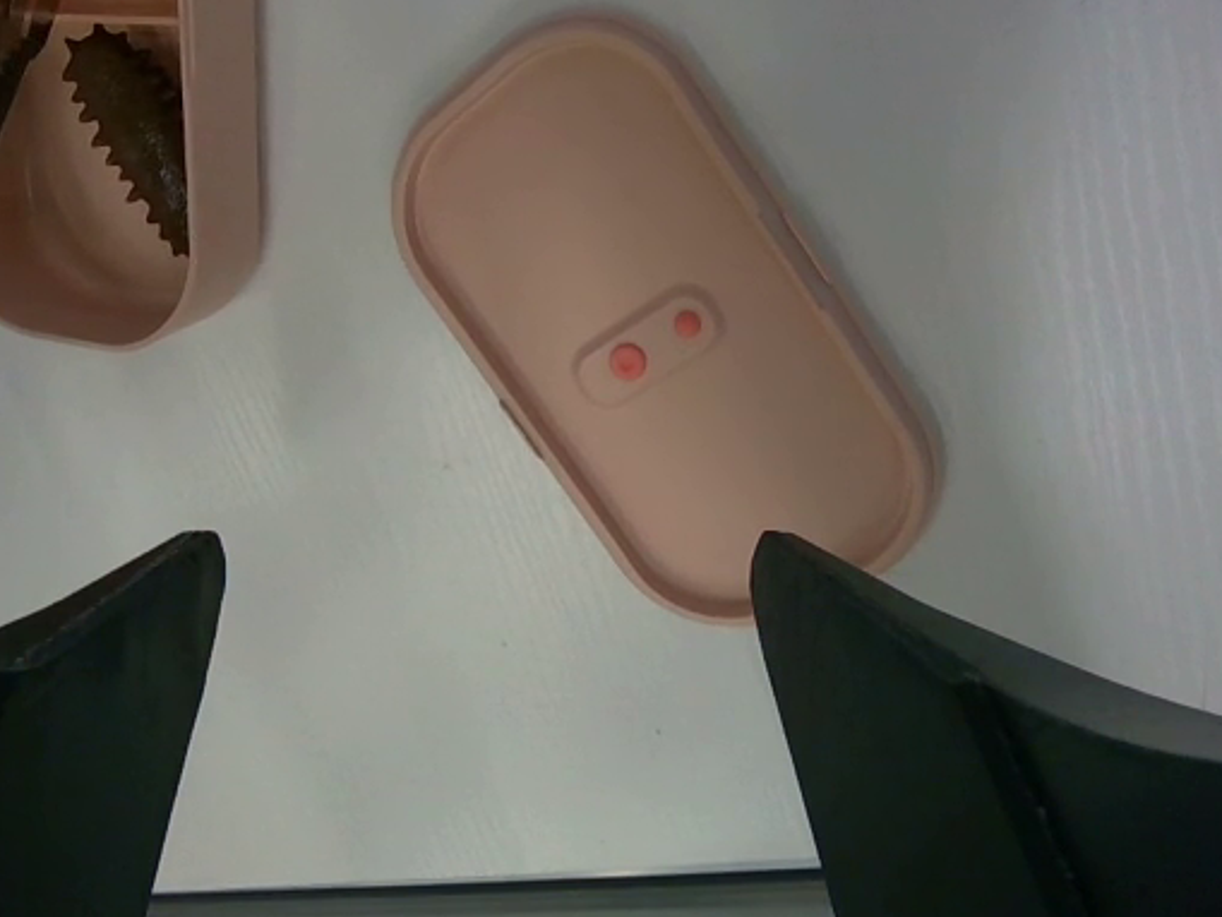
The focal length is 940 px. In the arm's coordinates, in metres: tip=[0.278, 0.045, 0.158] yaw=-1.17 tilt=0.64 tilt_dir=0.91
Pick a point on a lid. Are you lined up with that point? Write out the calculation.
Lid: at (654, 310)
Going straight down, the gripper lands at: (654, 345)
Error right in the image ≈ 0.000 m
Error up in the image ≈ 0.011 m
Image right, in the arm's axes = (cos(yaw), sin(yaw)) = (cos(-1.17), sin(-1.17)) = (0.390, -0.921)
Image up, in the arm's axes = (-sin(yaw), cos(yaw)) = (0.921, 0.390)
Move = error right · image right + error up · image up = 0.000 · (0.390, -0.921) + 0.011 · (0.921, 0.390) = (0.010, 0.004) m
New position = tip + move = (0.278, 0.045) + (0.010, 0.004) = (0.288, 0.049) m
Length of the move = √(0.010² + 0.004²) = 0.011 m
Lined up (within 0.02 m)? 0.011 < 0.02, so yes
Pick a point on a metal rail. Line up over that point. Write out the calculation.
Metal rail: at (486, 908)
Going straight down, the gripper lands at: (654, 345)
Error right in the image ≈ -0.061 m
Error up in the image ≈ -0.244 m
Image right, in the arm's axes = (cos(yaw), sin(yaw)) = (cos(-1.17), sin(-1.17)) = (0.390, -0.921)
Image up, in the arm's axes = (-sin(yaw), cos(yaw)) = (0.921, 0.390)
Move = error right · image right + error up · image up = -0.061 · (0.390, -0.921) + (-0.244) · (0.921, 0.390) = (-0.249, -0.039) m
New position = tip + move = (0.278, 0.045) + (-0.249, -0.039) = (0.029, 0.006) m
Length of the move = √((-0.249)² + (-0.039)²) = 0.252 m
Lined up before moving (within 0.02 m)? 0.252 ≥ 0.02, so no
